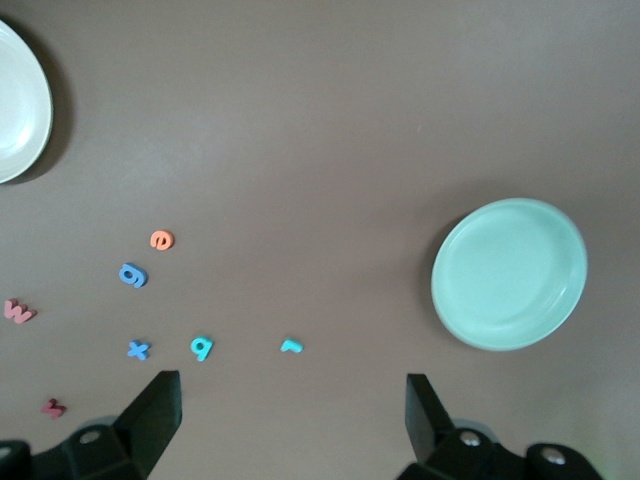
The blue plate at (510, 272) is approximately 0.195m in width.
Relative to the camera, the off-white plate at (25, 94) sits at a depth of 0.448m.
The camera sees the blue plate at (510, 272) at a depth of 0.510m.
